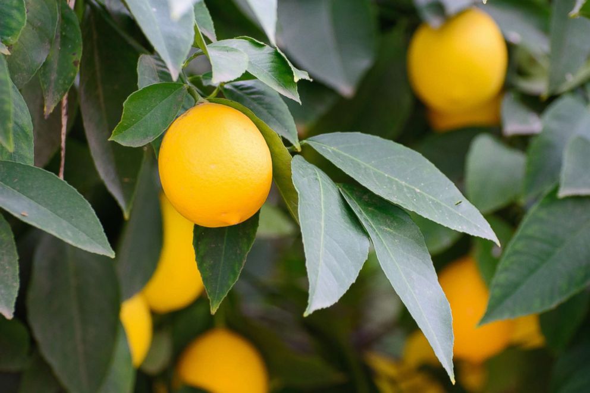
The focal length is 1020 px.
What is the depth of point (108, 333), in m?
0.696
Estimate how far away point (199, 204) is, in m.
0.491
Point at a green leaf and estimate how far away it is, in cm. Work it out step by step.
Pixel: (108, 106)
Edge pixels: (94, 11), (126, 216)
Size in pixels = √((126 - 94)² + (216 - 11)²) = 207 px
Actual size ≈ 12.0 cm
Depth = focal length × actual size / size in pixels = 1020 × 12.0 / 207 = 59.1 cm
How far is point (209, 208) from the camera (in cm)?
49.1
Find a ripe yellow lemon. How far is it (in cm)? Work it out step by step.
Pixel: (215, 165)
Edge pixels: (197, 106), (232, 225)
Size in pixels = √((232 - 197)² + (225 - 106)²) = 124 px
Actual size ≈ 5.9 cm
Depth = focal length × actual size / size in pixels = 1020 × 5.9 / 124 = 48.5 cm
